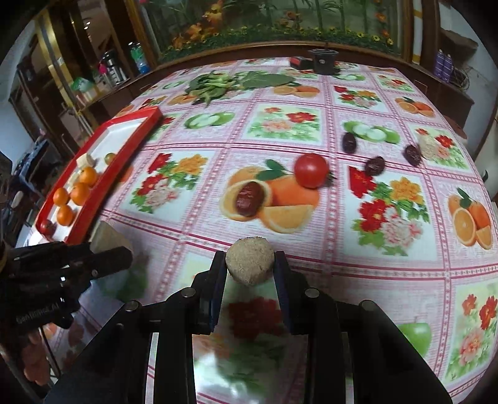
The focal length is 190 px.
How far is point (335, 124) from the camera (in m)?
0.22
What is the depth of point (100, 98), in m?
1.10
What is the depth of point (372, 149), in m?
0.18
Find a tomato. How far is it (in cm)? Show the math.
Position in the image: (311, 170)
Endpoints: (293, 166), (328, 175)
Span in pixels = √((328 - 293)² + (175 - 166)²) = 36 px
True span ≈ 3.0 cm
Distance = focal length × true span / span in pixels = 190 × 3.0 / 36 = 15.8 cm
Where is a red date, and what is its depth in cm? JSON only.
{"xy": [248, 199], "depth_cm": 15.3}
